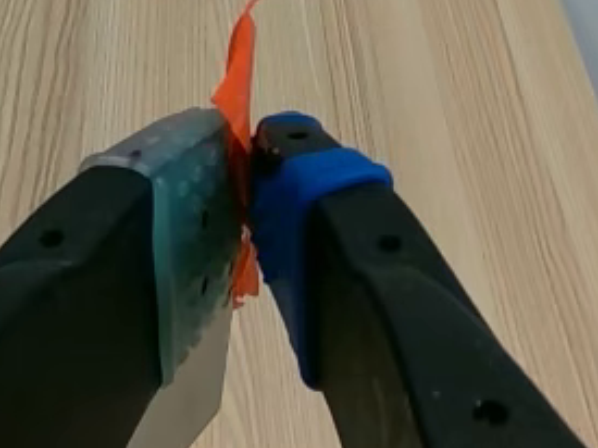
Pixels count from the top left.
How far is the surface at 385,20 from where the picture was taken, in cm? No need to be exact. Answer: ~62 cm.
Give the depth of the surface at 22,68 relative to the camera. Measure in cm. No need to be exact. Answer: ~49 cm.
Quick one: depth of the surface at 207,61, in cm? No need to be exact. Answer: ~54 cm.
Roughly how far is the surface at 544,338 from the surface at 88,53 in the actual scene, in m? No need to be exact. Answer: ~0.33 m.
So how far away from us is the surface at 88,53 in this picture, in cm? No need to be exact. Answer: ~51 cm.
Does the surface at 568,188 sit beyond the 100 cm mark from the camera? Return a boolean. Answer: False
